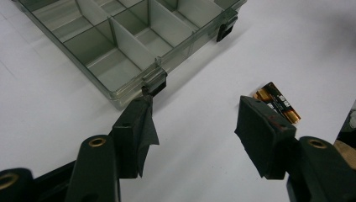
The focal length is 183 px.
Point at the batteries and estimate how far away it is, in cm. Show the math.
Location: (277, 103)
Edge pixels: (260, 87), (296, 123)
Size in the image = sqrt((296 - 260)**2 + (123 - 87)**2) = 51 px
Actual size ~ 5.0 cm
Depth = focal length * actual size / size in the image = 183 * 5.0 / 51 = 17.9 cm
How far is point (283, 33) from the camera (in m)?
0.256
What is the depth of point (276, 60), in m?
0.232
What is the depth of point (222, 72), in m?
0.211
